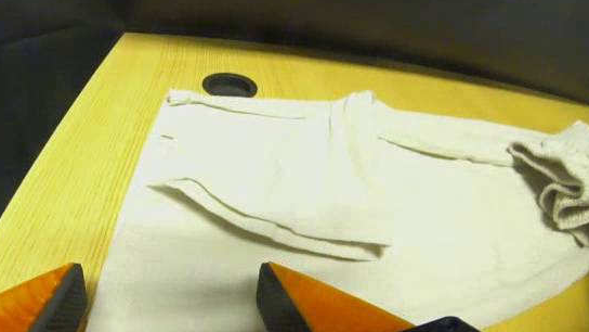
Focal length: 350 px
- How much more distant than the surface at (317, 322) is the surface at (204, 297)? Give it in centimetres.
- 5.8 centimeters
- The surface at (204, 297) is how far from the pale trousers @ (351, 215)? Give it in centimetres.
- 11.4 centimeters
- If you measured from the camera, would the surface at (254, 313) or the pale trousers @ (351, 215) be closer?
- the surface at (254, 313)
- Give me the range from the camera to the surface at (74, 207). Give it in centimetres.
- 18.1 centimeters
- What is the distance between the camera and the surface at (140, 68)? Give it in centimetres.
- 33.2 centimeters
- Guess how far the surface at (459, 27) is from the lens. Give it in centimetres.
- 41.8 centimeters
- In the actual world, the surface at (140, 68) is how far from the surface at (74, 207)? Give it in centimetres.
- 21.7 centimeters
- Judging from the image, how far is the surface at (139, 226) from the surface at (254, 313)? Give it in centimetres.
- 8.8 centimeters
